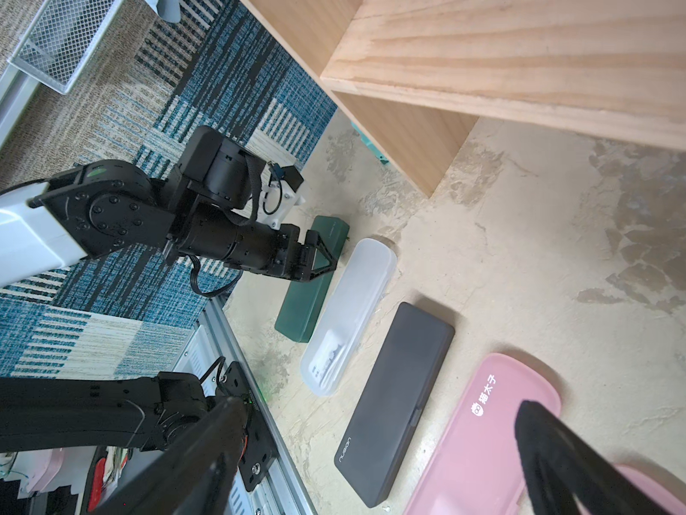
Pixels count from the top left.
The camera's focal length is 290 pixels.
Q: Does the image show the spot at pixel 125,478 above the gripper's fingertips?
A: No.
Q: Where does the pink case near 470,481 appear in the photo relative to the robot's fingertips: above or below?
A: The pink case near 470,481 appears below the robot's fingertips in the photo.
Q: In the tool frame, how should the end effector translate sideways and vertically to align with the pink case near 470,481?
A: Move the gripper 82 millimeters right and 200 millimeters down.
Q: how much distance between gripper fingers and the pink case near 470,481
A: Something like 233 millimeters.
